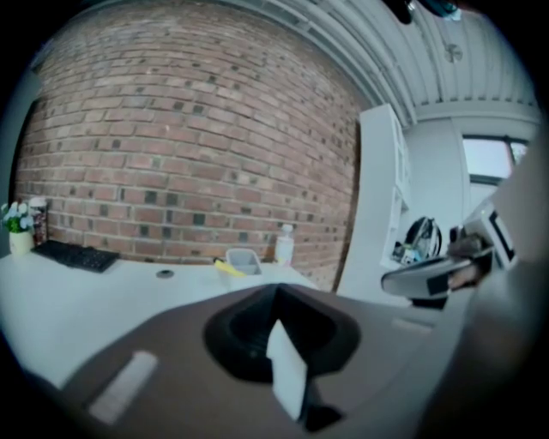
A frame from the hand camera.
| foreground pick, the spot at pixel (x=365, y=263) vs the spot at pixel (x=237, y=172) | the spot at pixel (x=237, y=172) |
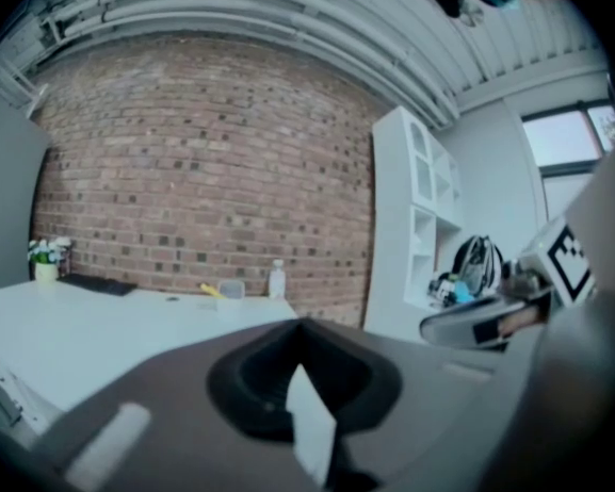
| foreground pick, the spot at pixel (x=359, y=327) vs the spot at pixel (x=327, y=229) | the spot at pixel (x=327, y=229) |
